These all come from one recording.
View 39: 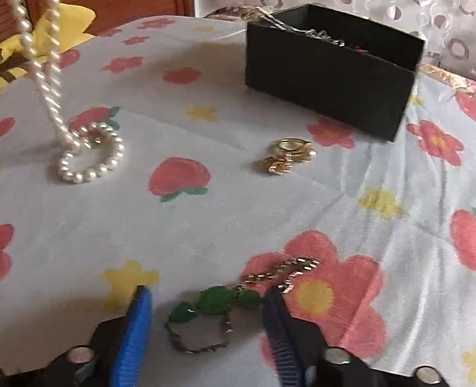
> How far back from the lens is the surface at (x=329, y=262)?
14.3 cm.
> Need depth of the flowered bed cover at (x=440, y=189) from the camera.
18.2 cm.
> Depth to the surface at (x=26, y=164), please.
18.7 cm.
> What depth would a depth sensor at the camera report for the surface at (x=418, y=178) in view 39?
18.7 cm.
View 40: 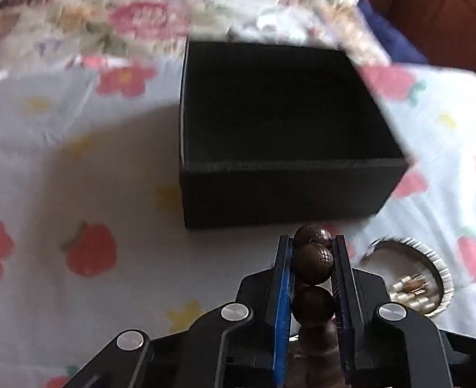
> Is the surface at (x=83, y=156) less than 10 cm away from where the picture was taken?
No.
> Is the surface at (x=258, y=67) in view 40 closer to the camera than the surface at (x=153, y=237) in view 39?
No.
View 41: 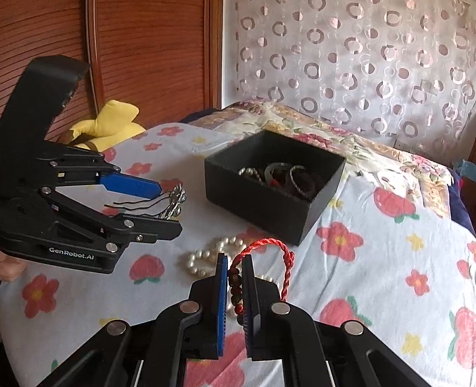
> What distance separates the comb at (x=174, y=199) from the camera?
19.5 cm.
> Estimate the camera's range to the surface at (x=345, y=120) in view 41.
185.3 cm.
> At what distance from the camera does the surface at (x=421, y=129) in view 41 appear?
148.5 cm.
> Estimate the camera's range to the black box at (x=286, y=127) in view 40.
25.4 cm.
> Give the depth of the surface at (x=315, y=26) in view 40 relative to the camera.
96.1 cm.
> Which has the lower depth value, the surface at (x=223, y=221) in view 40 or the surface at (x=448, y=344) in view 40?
The surface at (x=448, y=344) in view 40.
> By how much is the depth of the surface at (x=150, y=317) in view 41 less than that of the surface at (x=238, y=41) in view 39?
17.7 cm.
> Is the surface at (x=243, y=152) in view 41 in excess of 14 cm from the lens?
Yes.
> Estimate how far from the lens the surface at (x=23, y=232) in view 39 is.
14.7 cm.
